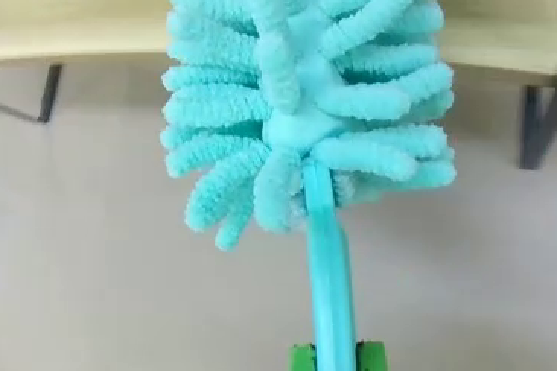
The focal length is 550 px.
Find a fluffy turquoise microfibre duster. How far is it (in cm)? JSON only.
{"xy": [303, 22], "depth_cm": 13.6}
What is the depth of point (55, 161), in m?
0.439
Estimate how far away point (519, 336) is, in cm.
30.6
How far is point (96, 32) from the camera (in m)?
0.235
